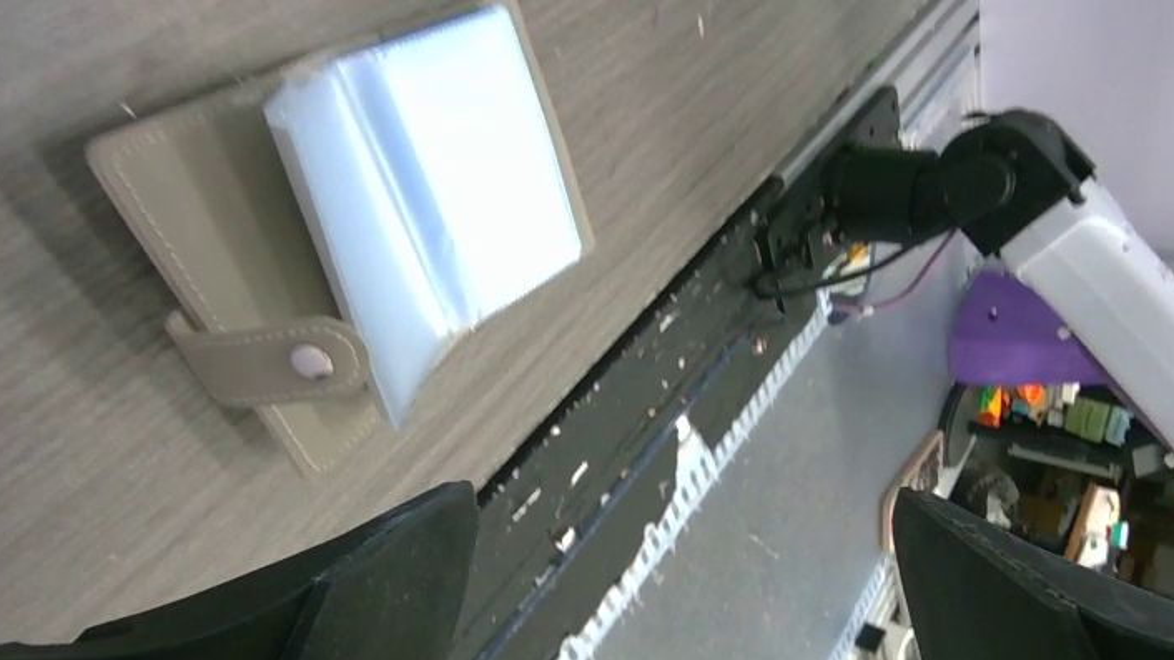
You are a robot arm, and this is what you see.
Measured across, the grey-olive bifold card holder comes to 10 cm.
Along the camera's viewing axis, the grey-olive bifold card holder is 20 cm out.
